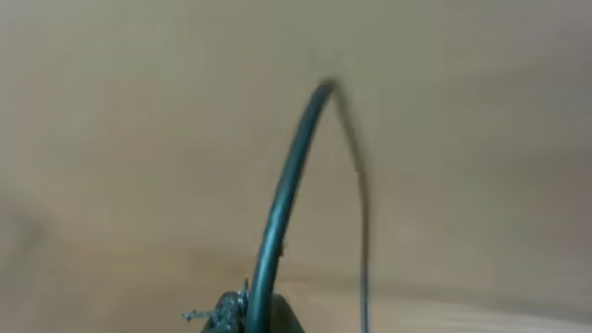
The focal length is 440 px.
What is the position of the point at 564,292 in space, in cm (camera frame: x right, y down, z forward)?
(22.2, 10.5, 38.6)

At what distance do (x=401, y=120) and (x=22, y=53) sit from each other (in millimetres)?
381

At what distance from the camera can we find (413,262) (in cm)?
44.5

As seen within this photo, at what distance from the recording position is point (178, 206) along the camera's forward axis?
0.56 m

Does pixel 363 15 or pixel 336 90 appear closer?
pixel 363 15

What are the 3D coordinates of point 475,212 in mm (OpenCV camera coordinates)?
(136, 35, 350)

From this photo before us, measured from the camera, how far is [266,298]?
0.08 meters

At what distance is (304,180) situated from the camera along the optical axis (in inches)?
16.10

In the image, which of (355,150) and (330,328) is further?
(330,328)

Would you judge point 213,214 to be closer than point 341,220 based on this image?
No

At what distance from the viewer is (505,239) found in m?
0.36

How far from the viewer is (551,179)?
295 millimetres

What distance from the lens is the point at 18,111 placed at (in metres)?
0.53

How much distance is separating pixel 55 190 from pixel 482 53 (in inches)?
27.13

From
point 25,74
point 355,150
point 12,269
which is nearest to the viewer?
point 355,150

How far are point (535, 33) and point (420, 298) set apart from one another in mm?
326

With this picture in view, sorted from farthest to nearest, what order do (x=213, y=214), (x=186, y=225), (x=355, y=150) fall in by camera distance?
(x=186, y=225), (x=213, y=214), (x=355, y=150)

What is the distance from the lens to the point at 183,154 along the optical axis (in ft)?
1.49

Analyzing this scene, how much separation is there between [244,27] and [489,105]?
0.16m

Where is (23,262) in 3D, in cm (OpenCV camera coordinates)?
(-55.9, 19.8, 87.0)

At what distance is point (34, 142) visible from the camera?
58.7cm

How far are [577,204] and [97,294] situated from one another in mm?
704

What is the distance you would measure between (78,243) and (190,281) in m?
0.36
